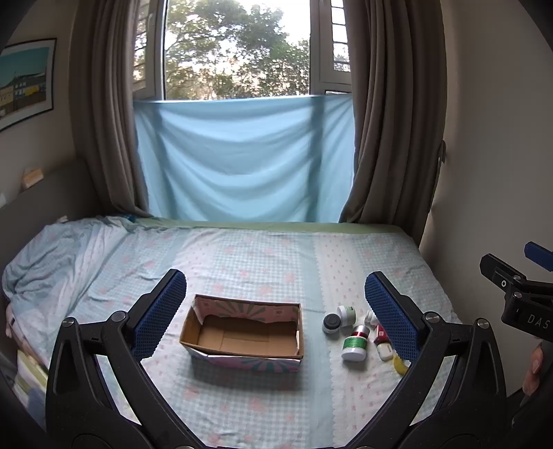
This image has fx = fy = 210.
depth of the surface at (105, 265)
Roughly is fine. It's roughly 0.75 meters from the lens.
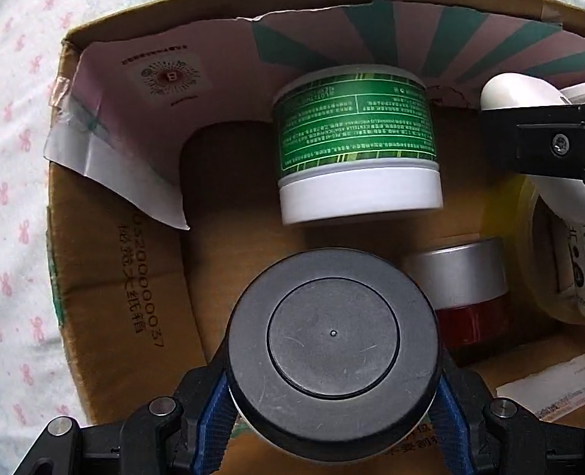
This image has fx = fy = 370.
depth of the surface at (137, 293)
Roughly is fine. It's roughly 0.13 meters from the lens.
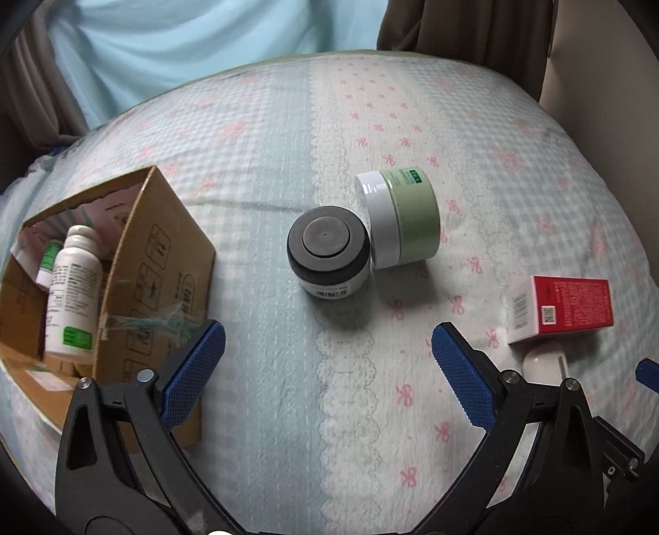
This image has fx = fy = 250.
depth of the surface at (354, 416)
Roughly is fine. It's roughly 0.14 meters from the lens.
